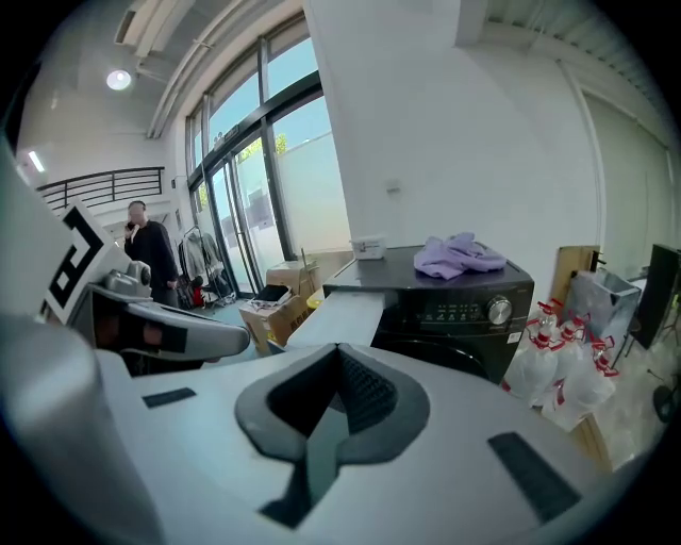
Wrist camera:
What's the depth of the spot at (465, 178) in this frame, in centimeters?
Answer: Approx. 81.7cm.
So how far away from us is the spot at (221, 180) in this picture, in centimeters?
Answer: Approx. 211.5cm.
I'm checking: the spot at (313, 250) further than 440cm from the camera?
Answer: No.
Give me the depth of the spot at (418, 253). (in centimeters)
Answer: Approx. 52.1cm.
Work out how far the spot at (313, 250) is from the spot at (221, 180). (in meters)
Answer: Approx. 2.098m.
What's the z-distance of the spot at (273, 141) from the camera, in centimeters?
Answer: Approx. 159.1cm.
